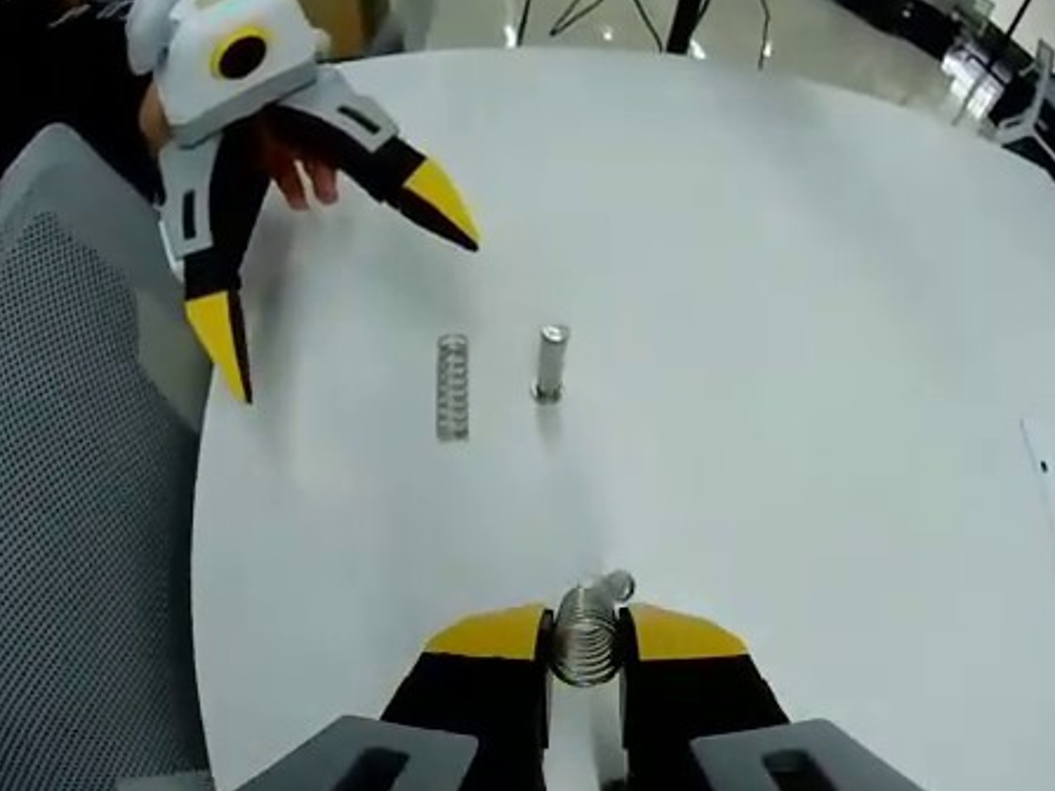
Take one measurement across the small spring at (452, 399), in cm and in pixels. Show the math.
True span ≈ 5.5 cm
Endpoints: (452, 335), (452, 441)
Apparent span = 441 - 335 = 106 px
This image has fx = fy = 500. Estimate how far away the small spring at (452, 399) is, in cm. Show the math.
Distance = focal length * true span / apparent span = 500 * 5.5 / 106 = 25.9 cm
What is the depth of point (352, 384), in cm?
24.6
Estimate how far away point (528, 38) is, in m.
1.854
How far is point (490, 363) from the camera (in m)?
0.260
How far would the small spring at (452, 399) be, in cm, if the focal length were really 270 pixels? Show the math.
Distance = focal length * true span / apparent span = 270 * 5.5 / 106 = 14.0 cm
